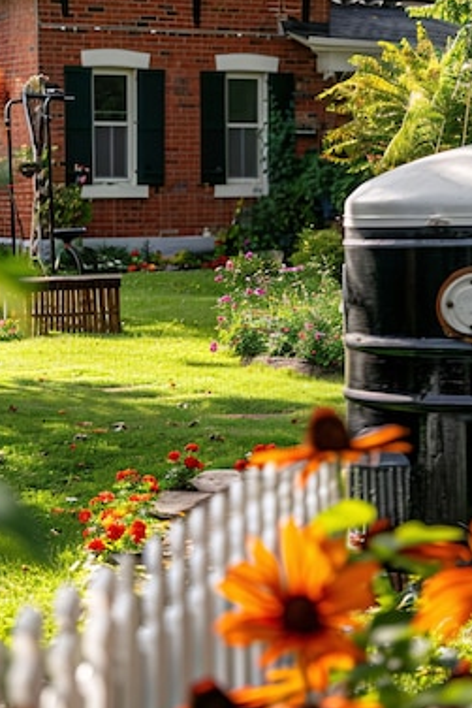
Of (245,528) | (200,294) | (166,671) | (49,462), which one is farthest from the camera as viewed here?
(200,294)

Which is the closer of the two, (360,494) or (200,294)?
(360,494)

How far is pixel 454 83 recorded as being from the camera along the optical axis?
59.5 feet

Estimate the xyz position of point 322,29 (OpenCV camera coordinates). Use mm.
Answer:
(1161, -4355, 22333)

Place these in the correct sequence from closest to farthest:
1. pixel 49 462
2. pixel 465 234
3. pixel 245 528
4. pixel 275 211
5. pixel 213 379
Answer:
pixel 245 528
pixel 465 234
pixel 49 462
pixel 213 379
pixel 275 211

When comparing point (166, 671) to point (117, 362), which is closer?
point (166, 671)

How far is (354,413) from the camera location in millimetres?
6636

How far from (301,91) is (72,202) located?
4.05 m

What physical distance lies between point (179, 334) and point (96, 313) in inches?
30.1

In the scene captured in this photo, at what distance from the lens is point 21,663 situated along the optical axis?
240 cm

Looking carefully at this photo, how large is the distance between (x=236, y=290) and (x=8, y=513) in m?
15.2

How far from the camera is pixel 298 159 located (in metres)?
21.9

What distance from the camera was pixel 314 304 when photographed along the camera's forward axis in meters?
13.5

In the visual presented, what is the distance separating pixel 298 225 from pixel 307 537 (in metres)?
18.9

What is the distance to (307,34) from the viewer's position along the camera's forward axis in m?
22.1

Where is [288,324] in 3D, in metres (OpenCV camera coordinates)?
(0.41, -0.23, 13.05)

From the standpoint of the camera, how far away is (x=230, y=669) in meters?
3.48

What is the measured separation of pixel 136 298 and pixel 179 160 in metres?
4.78

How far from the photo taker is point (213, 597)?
329 centimetres

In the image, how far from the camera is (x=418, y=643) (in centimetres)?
249

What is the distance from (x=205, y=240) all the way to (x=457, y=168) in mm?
15462

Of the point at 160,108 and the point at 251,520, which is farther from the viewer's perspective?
the point at 160,108

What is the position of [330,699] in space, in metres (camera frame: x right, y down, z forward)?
(0.11, 0.41, 2.02)
